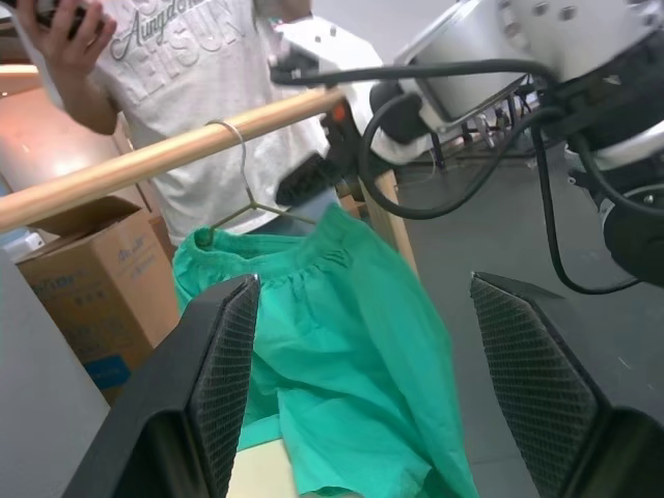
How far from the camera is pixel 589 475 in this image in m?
0.064

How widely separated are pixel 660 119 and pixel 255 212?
2.440 feet

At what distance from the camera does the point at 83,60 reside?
0.556 metres

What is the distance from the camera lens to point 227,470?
7.5 cm

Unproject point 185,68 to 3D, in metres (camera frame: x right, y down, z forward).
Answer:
(-0.277, -0.345, 0.769)

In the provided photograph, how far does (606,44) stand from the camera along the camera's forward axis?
7.80 inches

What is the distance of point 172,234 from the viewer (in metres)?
0.895

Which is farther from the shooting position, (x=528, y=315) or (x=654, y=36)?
(x=654, y=36)

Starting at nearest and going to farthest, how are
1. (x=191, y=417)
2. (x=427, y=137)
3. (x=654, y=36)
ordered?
(x=191, y=417), (x=654, y=36), (x=427, y=137)

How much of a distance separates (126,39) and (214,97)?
18.0 cm

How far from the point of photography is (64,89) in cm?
63.2

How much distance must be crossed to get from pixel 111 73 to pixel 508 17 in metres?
0.772

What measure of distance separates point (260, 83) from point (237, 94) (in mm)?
53

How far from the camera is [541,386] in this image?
0.073 meters

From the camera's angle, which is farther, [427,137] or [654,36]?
[427,137]

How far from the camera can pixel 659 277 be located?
251 millimetres

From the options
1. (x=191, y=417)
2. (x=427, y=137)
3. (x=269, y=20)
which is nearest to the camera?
(x=191, y=417)

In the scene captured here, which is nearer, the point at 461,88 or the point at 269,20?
the point at 461,88

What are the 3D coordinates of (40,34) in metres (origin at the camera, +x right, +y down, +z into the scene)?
(-0.369, -0.275, 0.513)

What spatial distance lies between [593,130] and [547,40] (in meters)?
0.058

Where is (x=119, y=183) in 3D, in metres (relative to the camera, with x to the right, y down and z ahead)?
(-0.159, -0.051, 0.305)

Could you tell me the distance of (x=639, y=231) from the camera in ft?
0.795
